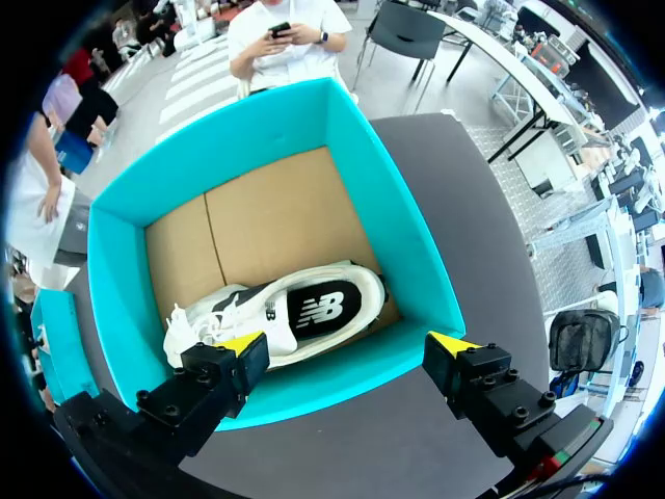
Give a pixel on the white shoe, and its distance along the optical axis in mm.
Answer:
(301, 312), 234 mm

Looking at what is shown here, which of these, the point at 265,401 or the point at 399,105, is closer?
the point at 265,401

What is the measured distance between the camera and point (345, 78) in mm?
1340

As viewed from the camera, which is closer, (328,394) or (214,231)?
(328,394)

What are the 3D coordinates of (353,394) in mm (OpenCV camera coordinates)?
(5, 103, 139)

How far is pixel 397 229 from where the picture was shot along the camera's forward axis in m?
0.204

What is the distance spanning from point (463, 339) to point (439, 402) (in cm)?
11.2

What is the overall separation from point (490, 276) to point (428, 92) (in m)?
1.892

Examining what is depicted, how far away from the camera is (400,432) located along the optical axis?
0.256 m

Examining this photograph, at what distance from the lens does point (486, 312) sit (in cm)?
30.5

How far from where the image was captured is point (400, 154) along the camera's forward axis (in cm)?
34.4

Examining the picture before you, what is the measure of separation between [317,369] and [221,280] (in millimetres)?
177

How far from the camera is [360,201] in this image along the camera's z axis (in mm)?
275

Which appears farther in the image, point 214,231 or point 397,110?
point 397,110

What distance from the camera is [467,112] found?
1.431 m

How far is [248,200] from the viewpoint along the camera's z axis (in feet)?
0.953

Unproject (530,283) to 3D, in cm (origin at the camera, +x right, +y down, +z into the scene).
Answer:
(37.5, 5.6, 33.0)

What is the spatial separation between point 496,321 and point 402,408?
0.698ft
